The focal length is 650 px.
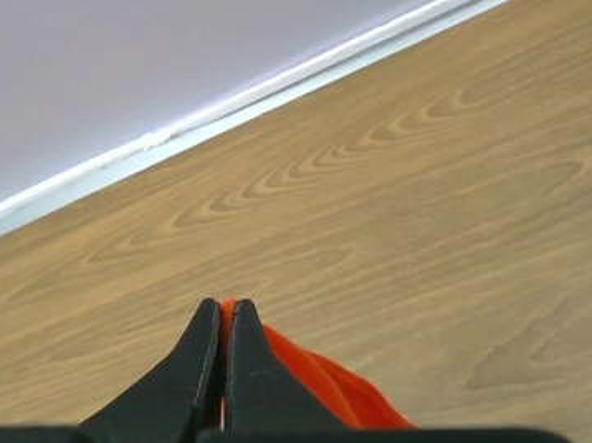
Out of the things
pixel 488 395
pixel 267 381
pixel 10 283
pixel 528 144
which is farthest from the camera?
pixel 10 283

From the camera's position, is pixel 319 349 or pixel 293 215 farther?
pixel 293 215

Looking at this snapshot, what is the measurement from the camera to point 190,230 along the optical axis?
511 millimetres

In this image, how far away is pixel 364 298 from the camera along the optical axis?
0.427 m

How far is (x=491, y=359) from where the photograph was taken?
0.380m

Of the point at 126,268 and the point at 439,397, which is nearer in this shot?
the point at 439,397

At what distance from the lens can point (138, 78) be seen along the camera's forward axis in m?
0.511

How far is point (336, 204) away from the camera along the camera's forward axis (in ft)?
1.511

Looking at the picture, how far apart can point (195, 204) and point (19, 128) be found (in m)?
0.170

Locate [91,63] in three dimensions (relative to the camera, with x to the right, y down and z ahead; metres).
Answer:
(-0.156, -0.121, 0.487)

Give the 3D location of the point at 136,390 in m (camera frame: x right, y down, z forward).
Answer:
(-0.023, 0.025, 0.092)

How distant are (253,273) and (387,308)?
10.6 cm

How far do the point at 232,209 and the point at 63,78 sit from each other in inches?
6.57

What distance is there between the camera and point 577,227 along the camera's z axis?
0.384 metres

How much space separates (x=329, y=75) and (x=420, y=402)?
0.251m

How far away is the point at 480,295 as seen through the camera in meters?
0.395

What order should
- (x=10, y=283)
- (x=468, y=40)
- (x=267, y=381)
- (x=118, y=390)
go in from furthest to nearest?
(x=10, y=283) > (x=118, y=390) > (x=468, y=40) > (x=267, y=381)

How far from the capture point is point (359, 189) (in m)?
0.457

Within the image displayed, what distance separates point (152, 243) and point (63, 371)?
5.08 inches

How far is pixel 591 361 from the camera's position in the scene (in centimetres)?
35.7

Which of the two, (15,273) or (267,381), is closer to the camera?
(267,381)

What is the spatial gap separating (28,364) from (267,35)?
339 mm

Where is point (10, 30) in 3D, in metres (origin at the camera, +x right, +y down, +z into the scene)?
(-0.201, -0.134, 0.444)
